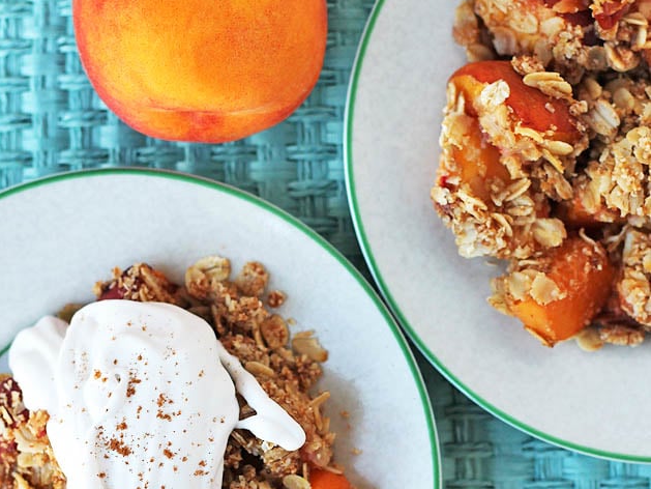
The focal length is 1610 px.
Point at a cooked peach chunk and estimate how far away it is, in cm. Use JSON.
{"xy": [518, 99], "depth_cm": 44.4}
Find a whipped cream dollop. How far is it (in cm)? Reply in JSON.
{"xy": [143, 428], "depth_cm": 44.7}
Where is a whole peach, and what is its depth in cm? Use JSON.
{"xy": [201, 19], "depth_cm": 43.6}
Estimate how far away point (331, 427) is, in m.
0.48
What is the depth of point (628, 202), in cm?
44.8
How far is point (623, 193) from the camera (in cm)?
44.8
